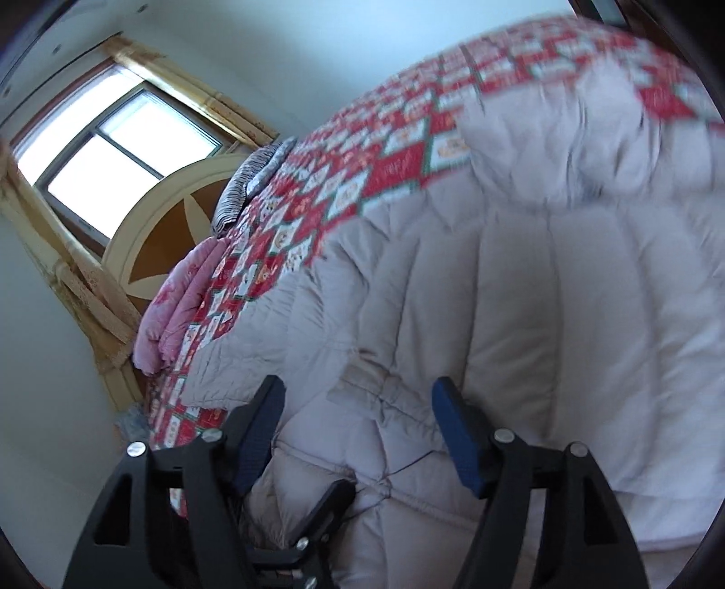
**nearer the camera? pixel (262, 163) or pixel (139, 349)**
pixel (139, 349)

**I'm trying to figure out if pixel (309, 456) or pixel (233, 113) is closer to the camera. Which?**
pixel (309, 456)

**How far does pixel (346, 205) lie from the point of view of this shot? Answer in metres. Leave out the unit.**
0.42

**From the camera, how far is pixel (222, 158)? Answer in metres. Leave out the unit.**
1.44

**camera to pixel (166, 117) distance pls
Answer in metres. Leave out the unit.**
1.26

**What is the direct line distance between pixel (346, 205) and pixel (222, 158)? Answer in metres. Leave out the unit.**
1.54

